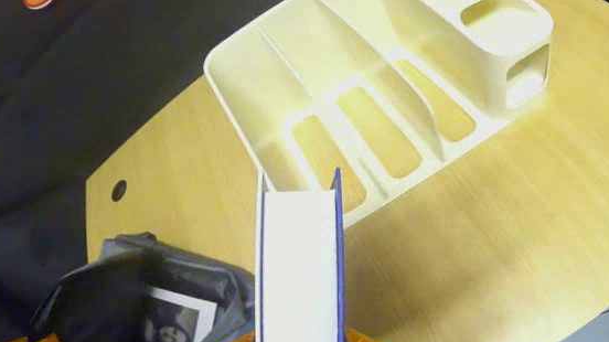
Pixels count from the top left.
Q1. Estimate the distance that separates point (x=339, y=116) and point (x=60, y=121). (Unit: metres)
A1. The distance is about 0.592 m.

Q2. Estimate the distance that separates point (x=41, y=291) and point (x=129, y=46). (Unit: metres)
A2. The distance is about 0.816 m.

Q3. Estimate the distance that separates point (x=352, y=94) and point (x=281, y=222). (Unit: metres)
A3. The distance is about 0.398 m.

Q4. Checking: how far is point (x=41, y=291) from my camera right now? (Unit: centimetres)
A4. About 76.8 cm from the camera.

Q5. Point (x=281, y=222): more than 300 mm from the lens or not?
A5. nope

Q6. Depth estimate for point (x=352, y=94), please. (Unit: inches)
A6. Roughly 19.9 in from the viewpoint.

